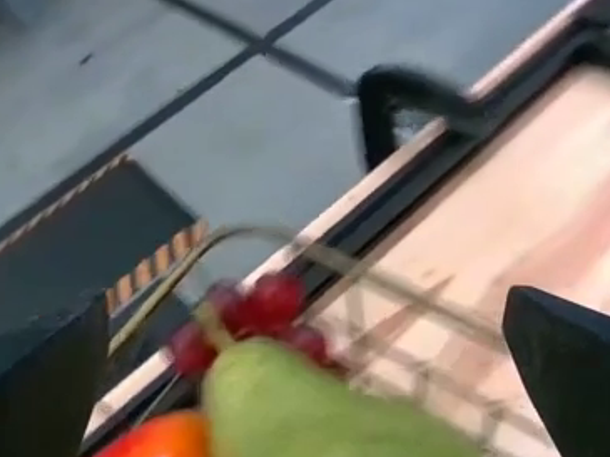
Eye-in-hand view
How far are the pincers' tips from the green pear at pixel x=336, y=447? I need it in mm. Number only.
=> 36
